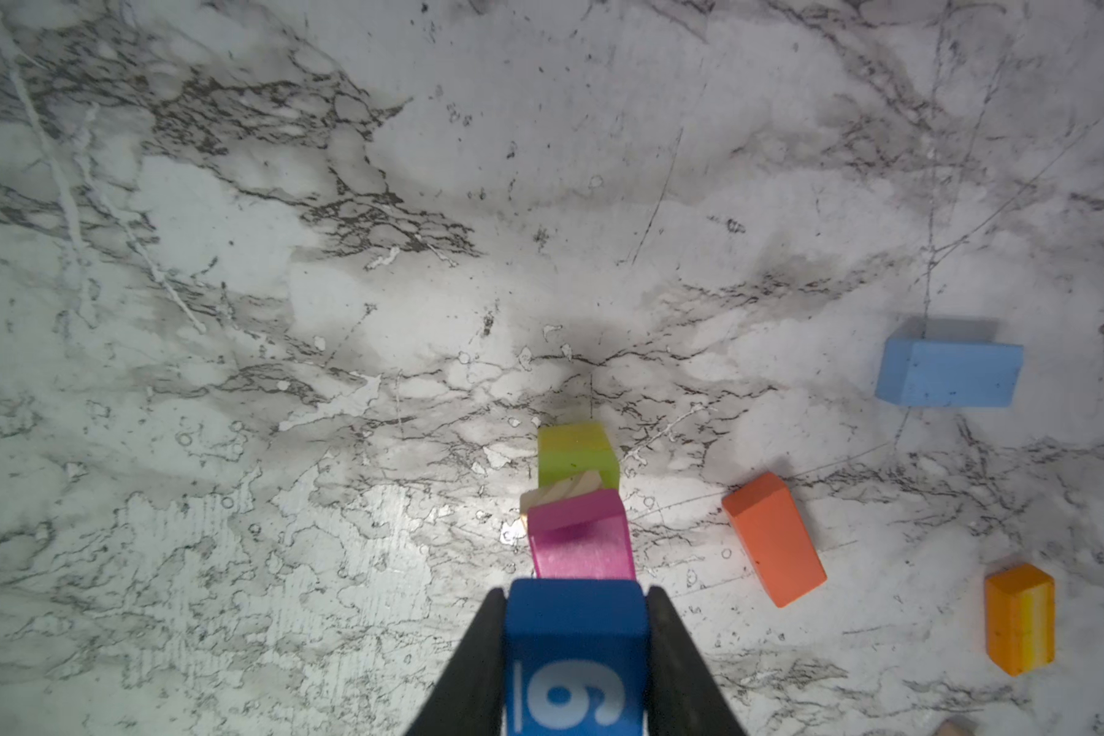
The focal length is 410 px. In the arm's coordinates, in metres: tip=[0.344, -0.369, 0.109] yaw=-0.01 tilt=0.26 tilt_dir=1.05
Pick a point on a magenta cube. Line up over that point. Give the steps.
Magenta cube: at (579, 538)
Going straight down, the gripper lands at: (567, 616)
Error right in the image: about 0.008 m
Error up in the image: about 0.000 m
Image right, in the arm's axes = (cos(yaw), sin(yaw)) = (cos(-0.01), sin(-0.01)) = (1.000, -0.010)
Image up, in the arm's axes = (-sin(yaw), cos(yaw)) = (0.010, 1.000)
Move = error right * image right + error up * image up = 0.008 * (1.000, -0.010) + 0.000 * (0.010, 1.000) = (0.008, 0.000) m
New position = tip + move = (0.344, -0.369) + (0.008, 0.000) = (0.352, -0.369) m
Length of the move = sqrt(0.008^2 + 0.000^2) = 0.008 m
Already lined up (within 0.02 m)? 0.008 < 0.02, so yes
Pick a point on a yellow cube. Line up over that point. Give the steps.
Yellow cube: at (1021, 591)
Going straight down, the gripper lands at: (567, 616)
Error right in the image: about 0.269 m
Error up in the image: about -0.090 m, after correcting for the viewing angle (in raw pixels, the point is above the landing spot)
Image right, in the arm's axes = (cos(yaw), sin(yaw)) = (cos(-0.01), sin(-0.01)) = (1.000, -0.010)
Image up, in the arm's axes = (-sin(yaw), cos(yaw)) = (0.010, 1.000)
Move = error right * image right + error up * image up = 0.269 * (1.000, -0.010) + (-0.090) * (0.010, 1.000) = (0.268, -0.093) m
New position = tip + move = (0.344, -0.369) + (0.268, -0.093) = (0.612, -0.462) m
Length of the move = sqrt(0.268^2 + (-0.093)^2) = 0.284 m
Already lined up (within 0.02 m)? 0.284 >= 0.02, so no
